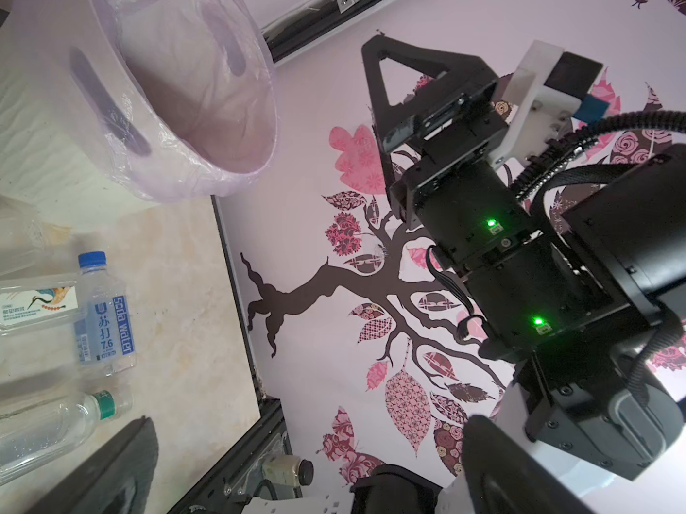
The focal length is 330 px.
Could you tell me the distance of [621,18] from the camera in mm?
518

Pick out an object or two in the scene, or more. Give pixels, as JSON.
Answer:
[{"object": "flat-sided clear bottle", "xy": [32, 438]}, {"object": "soda water bottle", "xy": [105, 317]}]

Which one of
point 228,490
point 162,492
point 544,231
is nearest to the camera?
point 544,231

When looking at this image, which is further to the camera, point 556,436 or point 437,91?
point 556,436

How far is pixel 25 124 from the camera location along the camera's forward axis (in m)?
0.28

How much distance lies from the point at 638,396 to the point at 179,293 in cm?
60.9

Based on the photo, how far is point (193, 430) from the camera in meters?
0.56

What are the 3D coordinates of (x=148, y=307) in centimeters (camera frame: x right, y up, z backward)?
(-33.1, -8.0, -52.0)

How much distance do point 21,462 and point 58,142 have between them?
304 mm

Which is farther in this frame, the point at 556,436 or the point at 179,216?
the point at 179,216

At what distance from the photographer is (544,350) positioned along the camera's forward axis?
226mm

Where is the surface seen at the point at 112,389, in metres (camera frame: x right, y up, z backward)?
(-0.338, -0.181, -0.444)

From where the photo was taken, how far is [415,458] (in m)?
0.70

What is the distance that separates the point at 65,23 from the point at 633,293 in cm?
40.4

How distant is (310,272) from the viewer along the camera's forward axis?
2.399ft

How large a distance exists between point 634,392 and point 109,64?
15.38 inches

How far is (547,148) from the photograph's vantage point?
0.749ft

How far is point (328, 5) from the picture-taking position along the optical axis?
0.63m
